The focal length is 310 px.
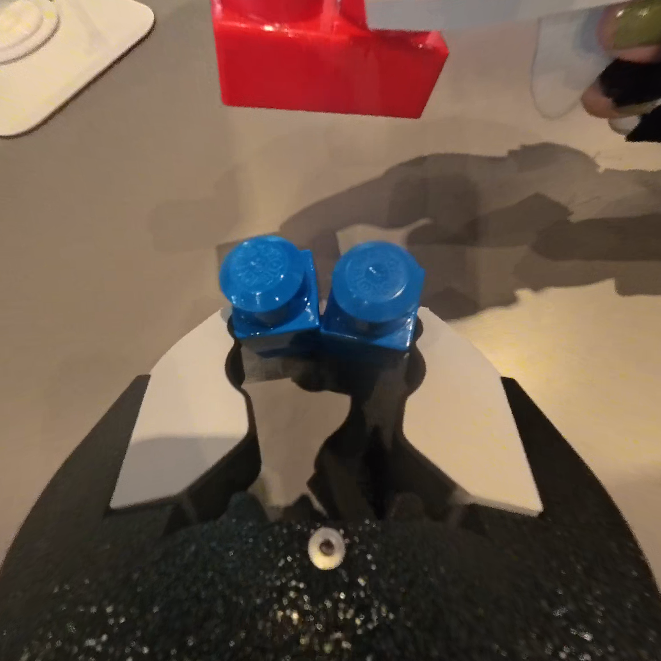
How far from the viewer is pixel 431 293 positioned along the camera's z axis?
16.9 centimetres

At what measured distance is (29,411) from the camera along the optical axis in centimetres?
16.3

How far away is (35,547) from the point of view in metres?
0.052

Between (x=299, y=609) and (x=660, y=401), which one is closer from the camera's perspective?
(x=299, y=609)

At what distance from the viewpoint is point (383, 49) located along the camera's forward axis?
8.4 cm

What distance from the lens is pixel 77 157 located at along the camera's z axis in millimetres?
222

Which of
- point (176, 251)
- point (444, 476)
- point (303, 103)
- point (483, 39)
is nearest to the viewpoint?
point (444, 476)

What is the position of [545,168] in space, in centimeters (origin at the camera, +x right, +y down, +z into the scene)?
(12.7, -9.5, 18.8)

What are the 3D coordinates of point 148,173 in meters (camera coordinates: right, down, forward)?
(-0.124, -0.108, 0.212)

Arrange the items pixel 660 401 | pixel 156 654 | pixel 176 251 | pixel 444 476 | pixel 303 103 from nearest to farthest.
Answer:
pixel 156 654 → pixel 444 476 → pixel 303 103 → pixel 660 401 → pixel 176 251

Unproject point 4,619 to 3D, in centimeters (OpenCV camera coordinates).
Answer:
(-4.7, 4.1, 4.4)

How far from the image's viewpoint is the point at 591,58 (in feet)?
0.286

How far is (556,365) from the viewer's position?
0.152 metres

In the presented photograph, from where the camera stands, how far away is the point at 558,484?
6.4cm

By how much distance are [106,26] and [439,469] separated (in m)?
0.412

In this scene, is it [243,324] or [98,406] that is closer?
[243,324]

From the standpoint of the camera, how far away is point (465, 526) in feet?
0.210

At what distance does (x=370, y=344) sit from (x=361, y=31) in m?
0.087

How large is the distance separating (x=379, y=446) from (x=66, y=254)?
22.0cm

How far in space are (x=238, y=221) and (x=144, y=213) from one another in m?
0.065

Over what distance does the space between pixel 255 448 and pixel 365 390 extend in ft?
0.290

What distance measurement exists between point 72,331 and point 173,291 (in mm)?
61

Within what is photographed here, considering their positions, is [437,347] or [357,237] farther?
[357,237]
